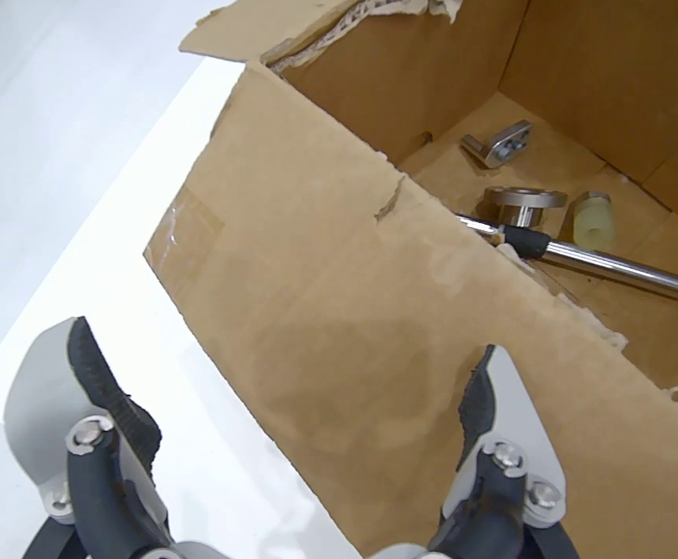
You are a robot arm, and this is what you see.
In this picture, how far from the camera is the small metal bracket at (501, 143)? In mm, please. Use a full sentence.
In this image, the depth of the small metal bracket at (501, 143) is roughly 332 mm.

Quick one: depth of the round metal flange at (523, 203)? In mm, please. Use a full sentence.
The distance from the camera to the round metal flange at (523, 203) is 290 mm.

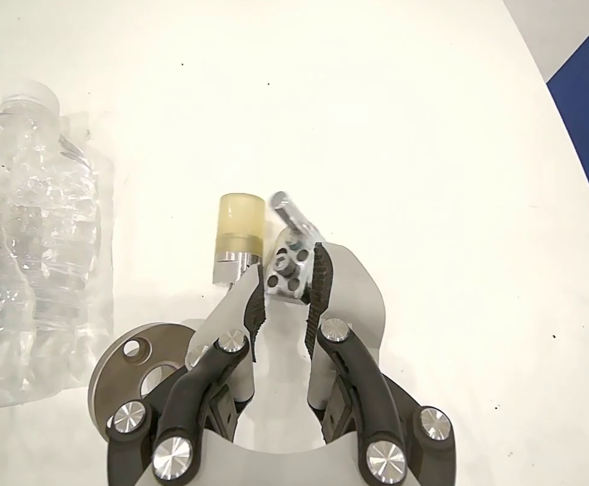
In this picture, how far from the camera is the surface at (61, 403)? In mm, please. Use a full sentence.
In this image, the depth of the surface at (61, 403) is roughly 162 mm.

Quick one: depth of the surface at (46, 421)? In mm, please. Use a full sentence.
The distance from the camera to the surface at (46, 421) is 159 mm.

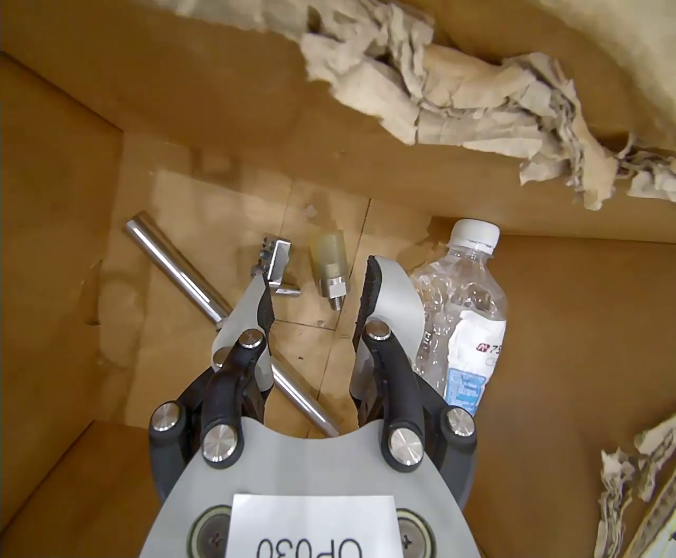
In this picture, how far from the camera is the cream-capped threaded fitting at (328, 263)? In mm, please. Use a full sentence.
In this image, the depth of the cream-capped threaded fitting at (328, 263) is roughly 176 mm.

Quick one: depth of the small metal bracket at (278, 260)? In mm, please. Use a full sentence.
The distance from the camera to the small metal bracket at (278, 260) is 168 mm.

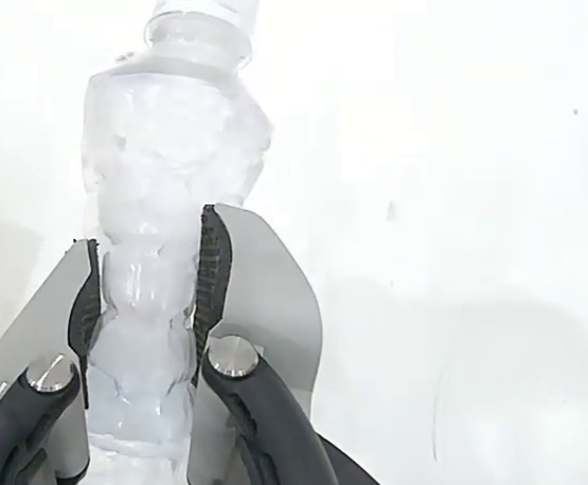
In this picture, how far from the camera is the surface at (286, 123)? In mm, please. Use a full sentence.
In this image, the depth of the surface at (286, 123) is roughly 246 mm.

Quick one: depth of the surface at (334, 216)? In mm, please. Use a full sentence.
The distance from the camera to the surface at (334, 216) is 233 mm.

